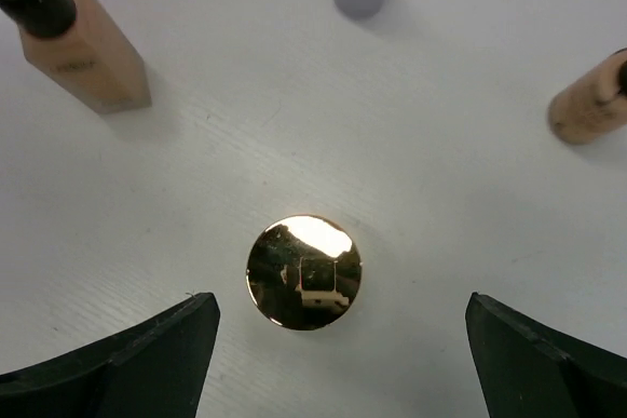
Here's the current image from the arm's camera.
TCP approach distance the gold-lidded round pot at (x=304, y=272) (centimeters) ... 4.0
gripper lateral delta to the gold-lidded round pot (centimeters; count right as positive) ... -1.7
